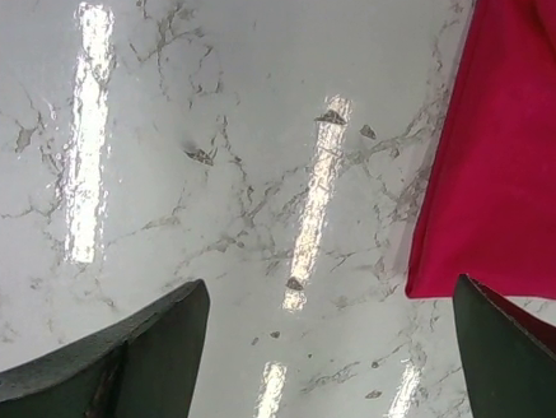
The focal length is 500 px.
Relative to the camera, the spot at (x=272, y=222) sits at a depth of 0.254 meters.
Seen from the camera, the spot at (x=448, y=70) lies at a depth of 0.236 meters.
Taking depth into account, the spot at (x=355, y=402) and the spot at (x=448, y=70) are 0.209 meters apart.
The spot at (x=187, y=315) lies at roughly 0.130 meters from the camera.
The spot at (x=374, y=323) is at a depth of 0.290 meters.
The distance separating the spot at (x=187, y=315) and the spot at (x=75, y=17) is roughly 0.138 meters.
The 3D distance between the spot at (x=374, y=323) and the spot at (x=272, y=222) comes to 0.093 meters.
